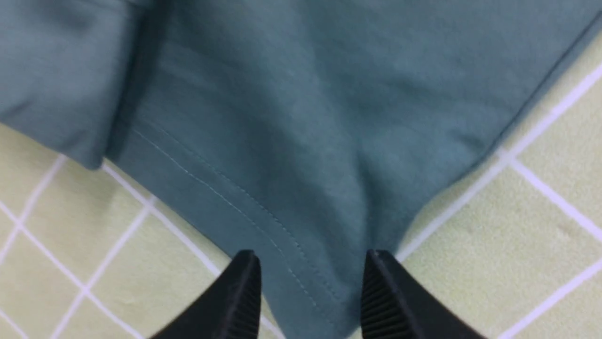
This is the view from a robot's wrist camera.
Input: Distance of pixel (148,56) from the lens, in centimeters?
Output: It's 14.1 centimeters away.
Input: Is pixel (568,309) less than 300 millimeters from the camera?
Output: yes
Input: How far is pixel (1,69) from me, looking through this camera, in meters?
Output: It's 0.145 meters away.
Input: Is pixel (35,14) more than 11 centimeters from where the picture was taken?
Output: yes
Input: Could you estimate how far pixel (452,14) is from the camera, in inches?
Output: Around 4.6 inches.
